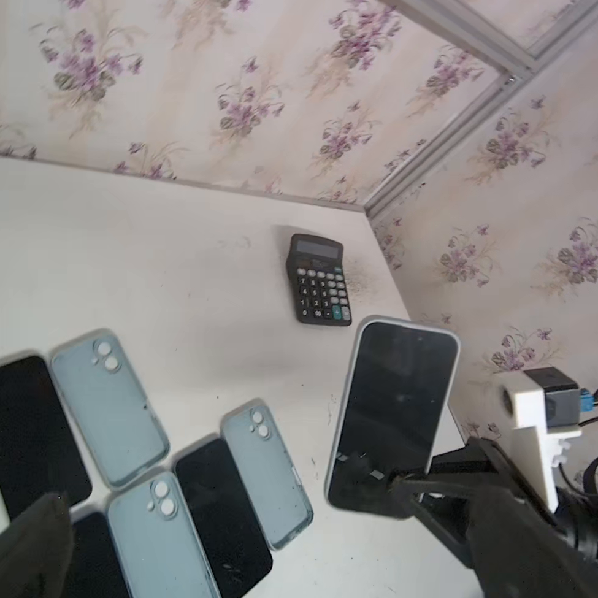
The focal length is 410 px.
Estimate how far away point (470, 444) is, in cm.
34.4
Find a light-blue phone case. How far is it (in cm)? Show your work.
Pixel: (105, 397)
Edges: (77, 341), (142, 471)
Span in the image = sqrt((142 - 77)^2 + (471 - 341)^2) = 145 px
Physical span: about 15.2 cm
Depth = focal length * physical span / span in the image = 410 * 15.2 / 145 = 43.0 cm
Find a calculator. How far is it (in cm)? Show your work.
Pixel: (313, 259)
Edges: (311, 235), (323, 324)
Span in the image = sqrt((323 - 311)^2 + (324 - 235)^2) = 90 px
Physical span: about 14.7 cm
Depth = focal length * physical span / span in the image = 410 * 14.7 / 90 = 67.0 cm
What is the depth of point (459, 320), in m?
0.863
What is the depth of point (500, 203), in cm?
79.7
